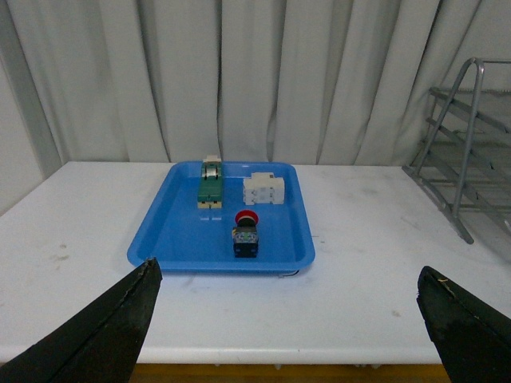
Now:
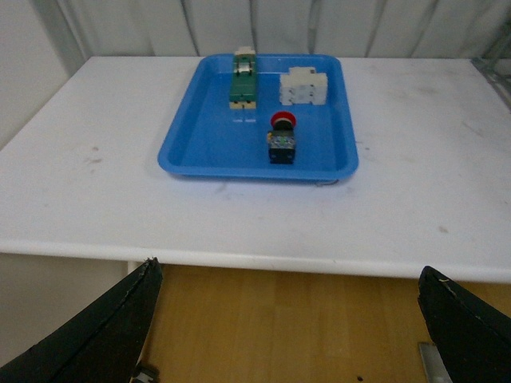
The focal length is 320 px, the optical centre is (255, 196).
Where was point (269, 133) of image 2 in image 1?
[234, 229]
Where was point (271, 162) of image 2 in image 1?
[236, 256]
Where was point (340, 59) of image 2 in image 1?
[295, 166]
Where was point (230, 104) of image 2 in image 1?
[198, 204]
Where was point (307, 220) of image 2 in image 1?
[271, 310]
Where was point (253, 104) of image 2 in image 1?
[219, 204]
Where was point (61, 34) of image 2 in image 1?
[43, 142]
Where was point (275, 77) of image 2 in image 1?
[238, 181]
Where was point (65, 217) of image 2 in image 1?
[22, 317]
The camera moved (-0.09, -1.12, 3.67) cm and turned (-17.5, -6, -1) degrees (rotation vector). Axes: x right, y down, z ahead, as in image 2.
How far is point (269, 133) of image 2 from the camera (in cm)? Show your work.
Same point in image 1: (234, 229)
Lens distortion: small
Corrected for the turn = (234, 229) rotated by (17.5, 6, 1) degrees = (268, 130)
Parallax in y = 130 - 133 = -3 px, too small to triangulate
Depth by eye ≈ 44.9 cm
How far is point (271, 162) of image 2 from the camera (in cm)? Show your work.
Same point in image 1: (236, 256)
Lens distortion: small
Corrected for the turn = (236, 256) rotated by (17.5, 6, 1) degrees = (270, 157)
Parallax in y = 157 - 162 = -5 px, too small to triangulate
Depth by eye ≈ 45.0 cm
